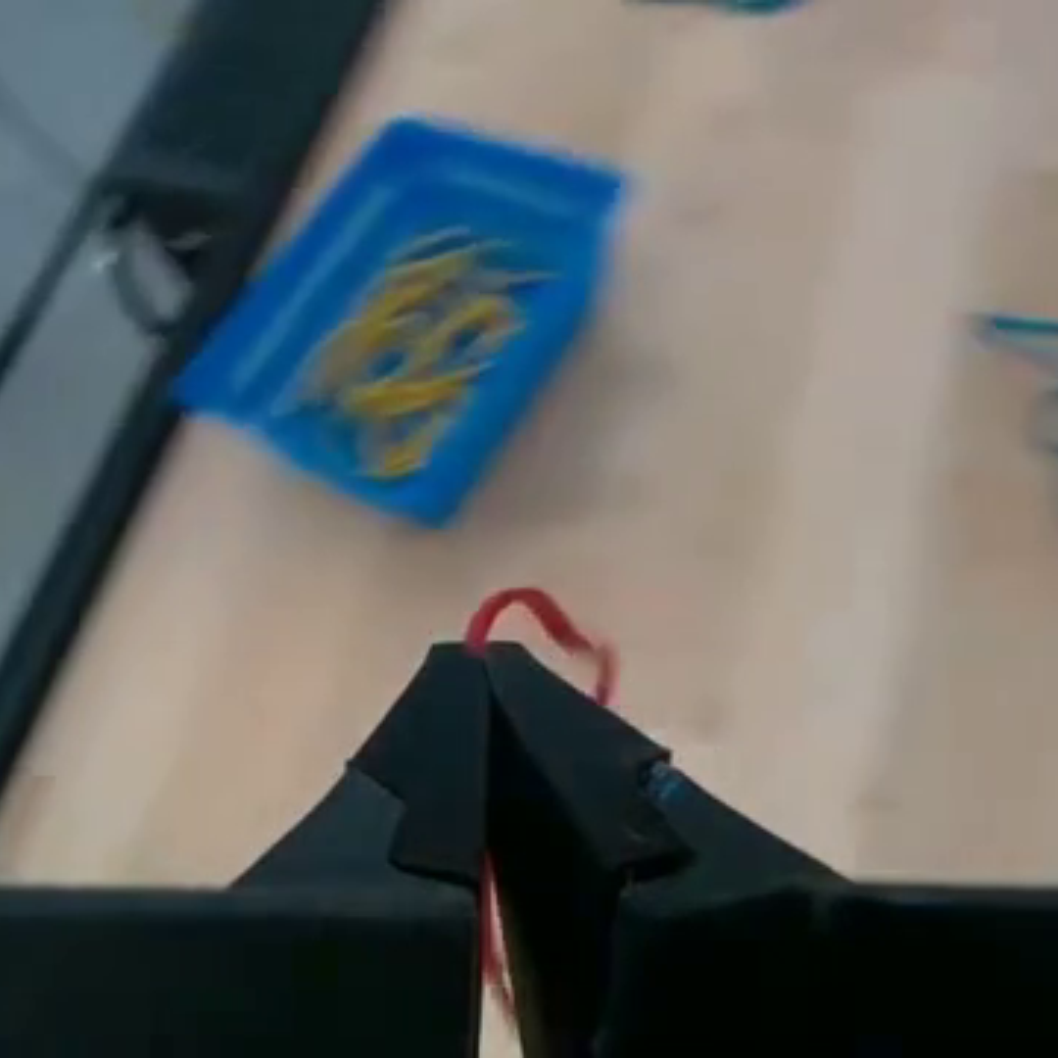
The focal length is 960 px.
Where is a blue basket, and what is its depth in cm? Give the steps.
Pixel: (401, 310)
Opposite edges: (302, 472), (521, 148)
Size in pixels = √((521 - 302)² + (472 - 148)²) = 391 px
Physical size ≈ 15.2 cm
Distance = focal length × physical size / size in pixels = 960 × 15.2 / 391 = 37.3 cm
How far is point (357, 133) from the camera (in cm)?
47.9
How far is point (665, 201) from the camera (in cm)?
40.4
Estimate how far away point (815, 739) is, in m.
0.296
